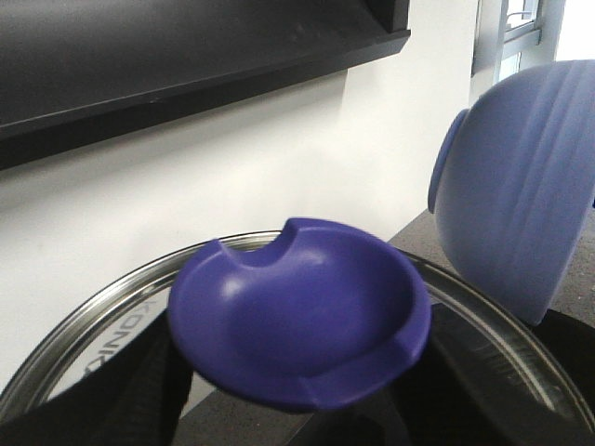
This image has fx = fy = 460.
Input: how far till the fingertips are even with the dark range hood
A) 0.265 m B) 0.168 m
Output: B)
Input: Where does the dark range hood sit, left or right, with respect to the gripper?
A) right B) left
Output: B)
